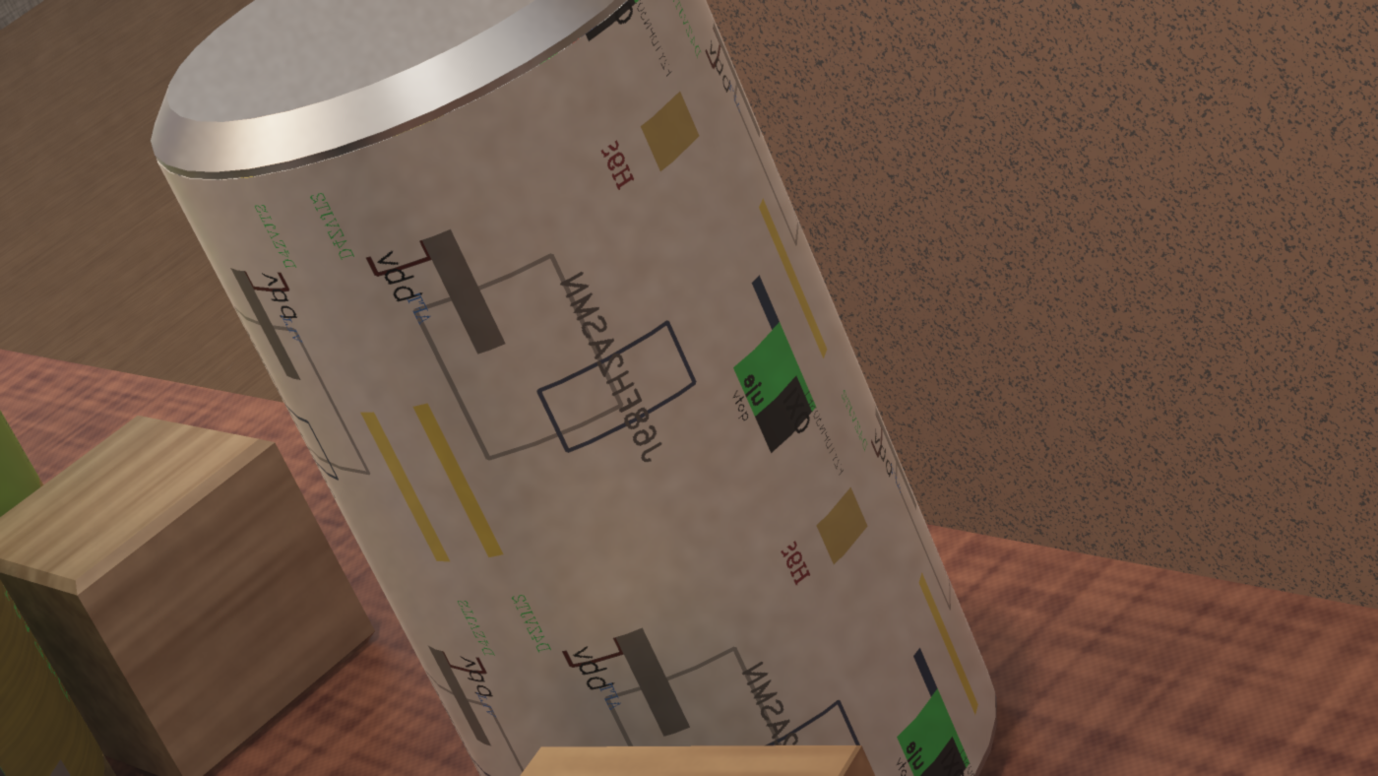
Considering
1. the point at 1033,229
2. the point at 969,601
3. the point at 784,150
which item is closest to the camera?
the point at 969,601

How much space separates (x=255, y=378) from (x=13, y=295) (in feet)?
1.905

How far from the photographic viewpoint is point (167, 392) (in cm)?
59.7

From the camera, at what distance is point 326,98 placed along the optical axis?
311 millimetres

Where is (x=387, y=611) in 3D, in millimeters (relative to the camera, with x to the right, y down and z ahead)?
(-50, 37, 476)

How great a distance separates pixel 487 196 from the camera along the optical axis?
1.023 feet

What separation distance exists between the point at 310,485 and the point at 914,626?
0.657ft

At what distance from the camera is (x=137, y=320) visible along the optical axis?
9.495ft

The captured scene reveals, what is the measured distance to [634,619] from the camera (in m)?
0.335

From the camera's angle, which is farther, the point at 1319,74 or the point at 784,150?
the point at 784,150

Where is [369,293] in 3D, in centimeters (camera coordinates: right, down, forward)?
(-3.5, -1.0, 31.8)

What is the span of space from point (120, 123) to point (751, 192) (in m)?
3.265

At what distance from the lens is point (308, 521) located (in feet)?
1.503

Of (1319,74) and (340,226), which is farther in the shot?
(1319,74)

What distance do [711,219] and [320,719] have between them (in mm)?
158

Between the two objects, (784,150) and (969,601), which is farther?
(784,150)

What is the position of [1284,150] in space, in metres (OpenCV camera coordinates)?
(0.162, -0.065, 0.783)

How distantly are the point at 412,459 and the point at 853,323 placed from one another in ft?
2.138

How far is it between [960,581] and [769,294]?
0.094m

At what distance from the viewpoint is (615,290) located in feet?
1.050

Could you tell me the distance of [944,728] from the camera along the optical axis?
36.0 centimetres

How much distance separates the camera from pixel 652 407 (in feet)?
1.069

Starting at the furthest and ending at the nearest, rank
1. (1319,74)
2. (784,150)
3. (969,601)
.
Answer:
(784,150) → (1319,74) → (969,601)
